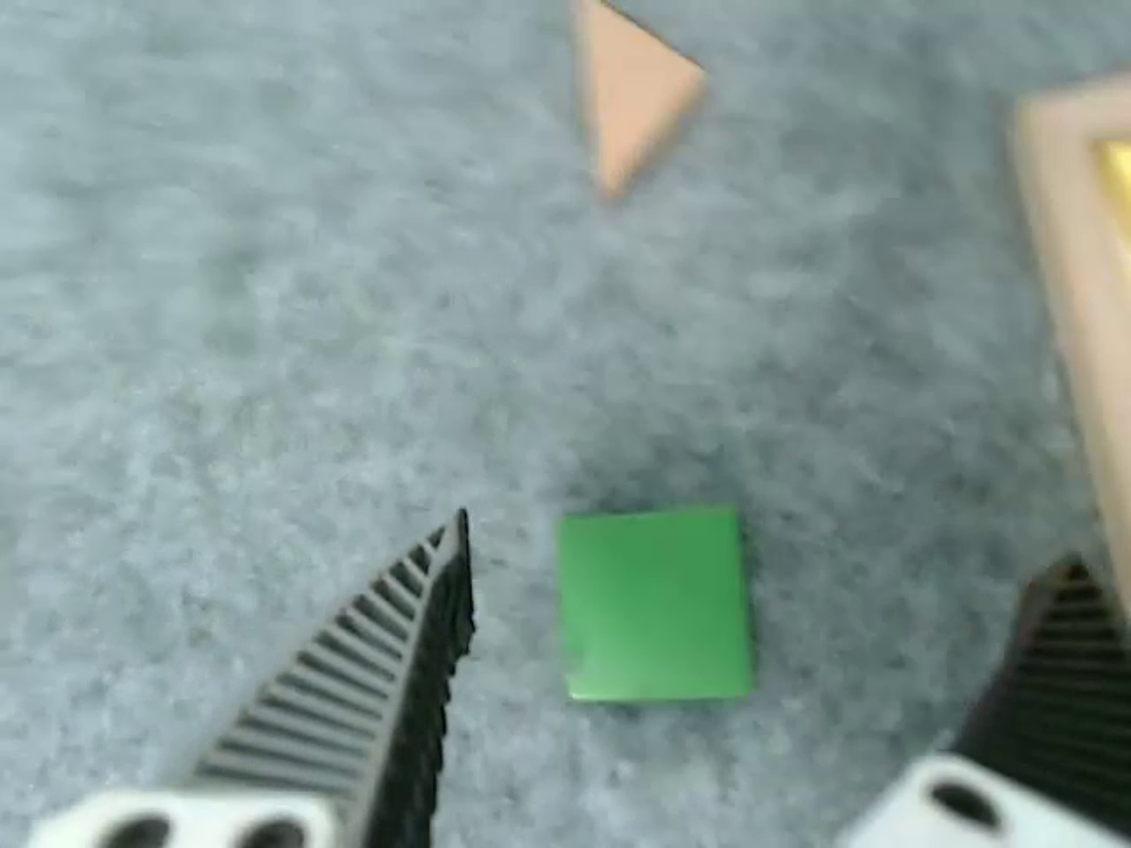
**Question:** how wide the green square at (654, 601) is (inches)? Answer in JSON.
**Answer:** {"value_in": 1.4}

